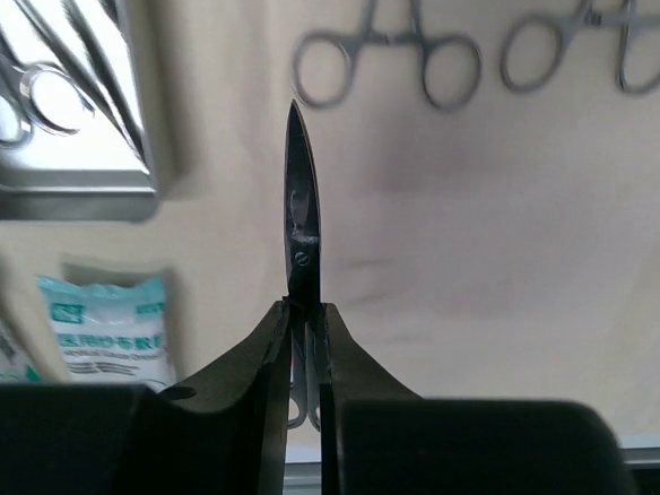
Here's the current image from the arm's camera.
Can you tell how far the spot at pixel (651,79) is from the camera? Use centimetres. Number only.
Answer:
18.2
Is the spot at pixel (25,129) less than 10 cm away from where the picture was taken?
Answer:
Nope.
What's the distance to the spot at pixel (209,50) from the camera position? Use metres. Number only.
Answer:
0.168
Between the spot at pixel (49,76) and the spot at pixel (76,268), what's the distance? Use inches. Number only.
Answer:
3.6
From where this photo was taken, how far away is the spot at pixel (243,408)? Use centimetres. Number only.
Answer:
6.3
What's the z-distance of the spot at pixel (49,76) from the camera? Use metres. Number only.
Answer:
0.169
